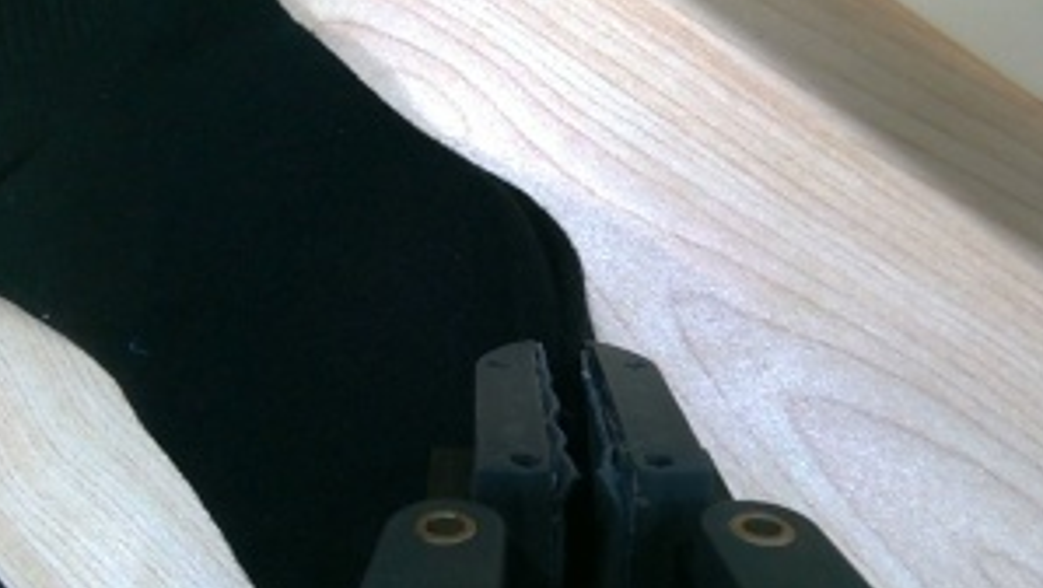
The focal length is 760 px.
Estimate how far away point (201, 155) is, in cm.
15.7
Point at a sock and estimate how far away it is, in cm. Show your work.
Location: (173, 187)
Endpoints: (63, 335), (338, 60)
Span in the image = sqrt((338 - 63)^2 + (335 - 60)^2) = 389 px
Physical span ≈ 8.1 cm
Distance from the camera = focal length * physical span / span in the image = 760 * 8.1 / 389 = 15.8 cm
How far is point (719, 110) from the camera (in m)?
0.149
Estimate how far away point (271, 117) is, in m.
0.157
